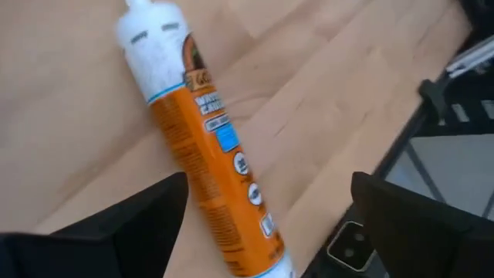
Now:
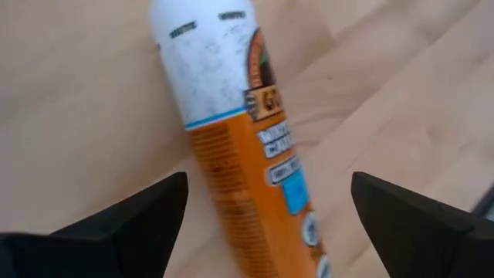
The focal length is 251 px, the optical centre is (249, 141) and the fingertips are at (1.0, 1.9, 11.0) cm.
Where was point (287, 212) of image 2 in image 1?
[221, 151]
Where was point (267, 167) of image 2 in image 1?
[203, 120]
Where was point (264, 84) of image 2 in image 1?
[195, 68]
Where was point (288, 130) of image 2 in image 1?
[218, 98]
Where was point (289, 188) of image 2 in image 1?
[220, 134]
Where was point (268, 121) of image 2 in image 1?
[201, 91]
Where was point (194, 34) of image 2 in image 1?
[146, 40]
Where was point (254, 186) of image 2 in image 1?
[196, 134]
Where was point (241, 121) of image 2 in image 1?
[182, 92]
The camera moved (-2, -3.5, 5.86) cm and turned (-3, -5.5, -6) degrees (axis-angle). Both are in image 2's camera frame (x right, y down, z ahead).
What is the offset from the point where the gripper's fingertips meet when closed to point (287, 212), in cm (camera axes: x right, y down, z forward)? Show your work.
Match in image 1: (221, 151)
Lens distortion: small
Corrected for the turn = (221, 151) rotated by (3, 5.5, 6) degrees = (245, 136)
Shift in y = 136 - 212 = -76 px
Pixels from centre = 136 - 141 = -5 px
Depth = (focal length * move down - pixels from centre * move ahead) / shift = (251 * (-3.5) - (-5) * 5.86) / (-76) = (-878.5 - (-29.3)) / (-76) = -849.2 / (-76) = 11.2 cm
Right of the camera = (x - centre x) * depth / focal length = (287 - 249) * 11.2 / 251 = 1.7 cm
Down from the camera = (y - centre y) * depth / focal length = (212 - 141) * 11.2 / 251 = 3.2 cm
From the fingertips = (right, down, depth) - fingertips = (1.7, 3.2, 11.2) - (1.0, 1.9, 11.0) = (0.7, 1.3, 0.2) cm
Between the fingers? maybe
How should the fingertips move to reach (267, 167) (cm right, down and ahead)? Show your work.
Match in image 1: (203, 120)
Lens distortion: small
Corrected for the turn = (203, 120) rotated by (3, 5.5, 6) degrees = (230, 104)
Shift in y = 104 - 167 = -63 px
Pixels from centre = 104 - 141 = -37 px
Depth = (focal length * move down - pixels from centre * move ahead) / shift = (251 * (-3.5) - (-37) * 5.86) / (-63) = (-878.5 - (-216.82)) / (-63) = -661.68 / (-63) = 10.5 cm
Right of the camera = (x - centre x) * depth / focal length = (267 - 249) * 10.5 / 251 = 0.8 cm
Down from the camera = (y - centre y) * depth / focal length = (167 - 141) * 10.5 / 251 = 1.1 cm
From the fingertips = (right, down, depth) - fingertips = (0.8, 1.1, 10.5) - (1.0, 1.9, 11.0) = (-0.2, -0.8, -0.5) cm
Between the fingers? yes
